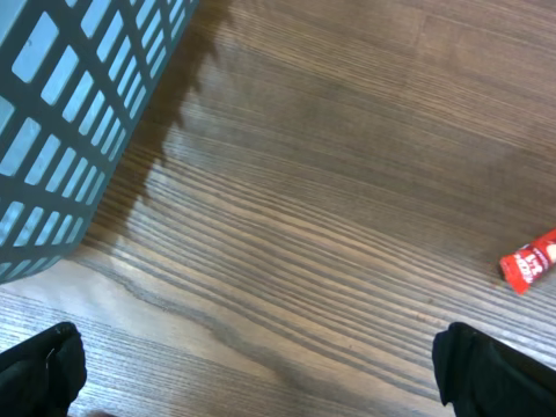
[request] how far is point (52, 229) from point (359, 22) in real life
A: 0.320 m
B: 0.162 m
[reply] A: 0.320 m
[request] closer to camera: point (549, 66) or point (431, 387)?
A: point (549, 66)
B: point (431, 387)
[reply] B: point (431, 387)
[request] Camera distance of point (359, 22)?
A: 0.173 m
B: 0.361 m
C: 0.755 m
[reply] B: 0.361 m
